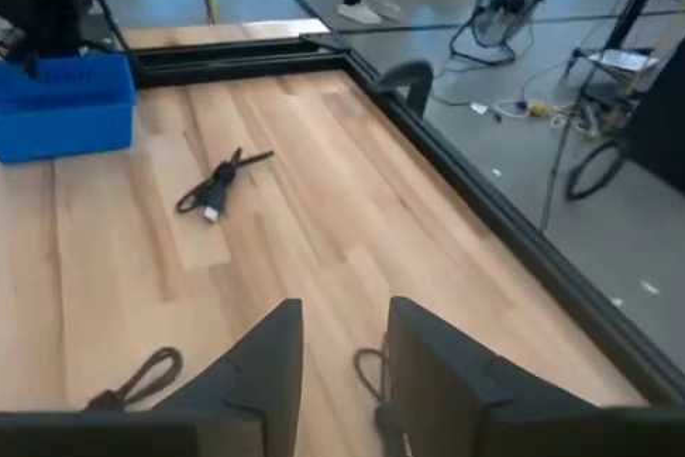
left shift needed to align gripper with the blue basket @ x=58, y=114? Yes
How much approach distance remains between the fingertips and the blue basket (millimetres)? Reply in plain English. Measured along the approach axis, the fingertips are short of the blue basket by 339 mm.
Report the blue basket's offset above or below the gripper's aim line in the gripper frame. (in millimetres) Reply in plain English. In the gripper's frame, the blue basket sits relative to its pointing line, up or down, at 15 mm up.
